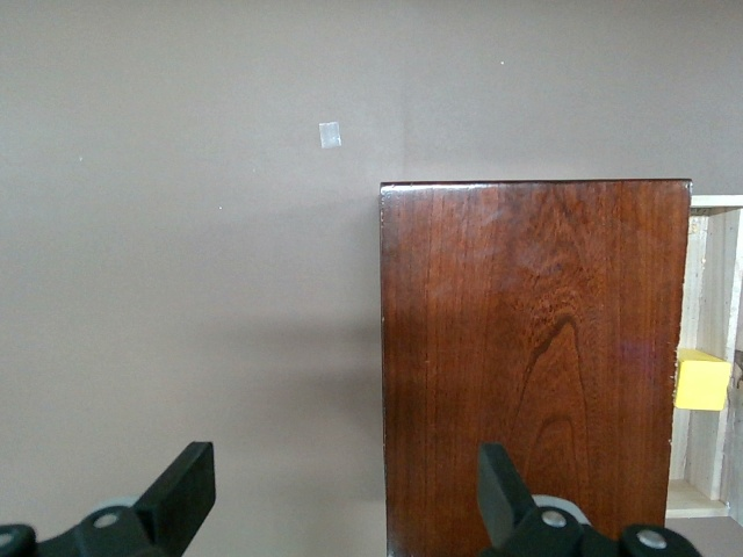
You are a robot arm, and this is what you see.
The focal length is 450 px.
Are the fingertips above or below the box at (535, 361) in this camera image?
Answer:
below
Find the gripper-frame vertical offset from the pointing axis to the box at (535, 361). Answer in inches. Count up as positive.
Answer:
-1
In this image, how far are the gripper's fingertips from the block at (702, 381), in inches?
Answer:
17
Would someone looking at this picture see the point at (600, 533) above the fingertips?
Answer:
no
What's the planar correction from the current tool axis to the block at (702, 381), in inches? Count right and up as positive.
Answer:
13, -2
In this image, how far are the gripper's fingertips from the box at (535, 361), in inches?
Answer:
10
